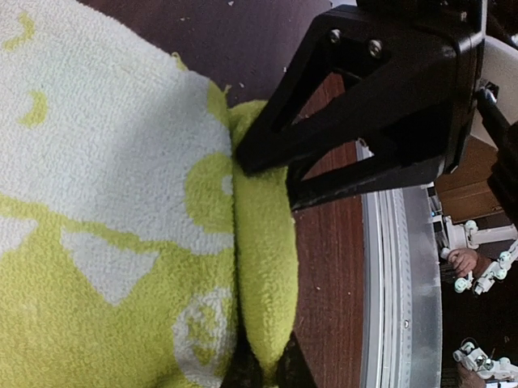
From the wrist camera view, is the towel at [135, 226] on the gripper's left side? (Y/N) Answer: Y
